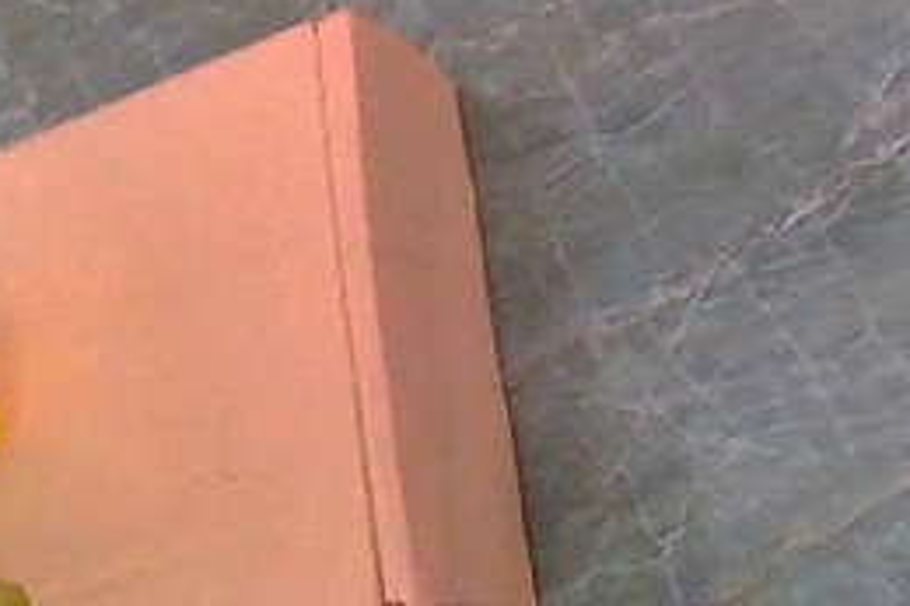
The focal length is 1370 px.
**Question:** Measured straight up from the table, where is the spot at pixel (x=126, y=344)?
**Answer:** 4.3 cm

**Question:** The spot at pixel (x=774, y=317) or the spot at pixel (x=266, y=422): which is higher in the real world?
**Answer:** the spot at pixel (x=266, y=422)

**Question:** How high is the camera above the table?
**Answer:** 22.1 cm

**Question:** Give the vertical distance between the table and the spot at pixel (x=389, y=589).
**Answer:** 4.1 cm

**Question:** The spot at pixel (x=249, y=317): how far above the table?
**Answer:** 4.3 cm

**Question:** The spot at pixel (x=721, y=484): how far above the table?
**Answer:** 0.0 cm

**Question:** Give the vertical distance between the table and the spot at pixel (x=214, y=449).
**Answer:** 4.3 cm

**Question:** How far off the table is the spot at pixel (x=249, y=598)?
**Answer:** 4.2 cm

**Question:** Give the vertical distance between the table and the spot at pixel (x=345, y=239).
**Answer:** 4.2 cm

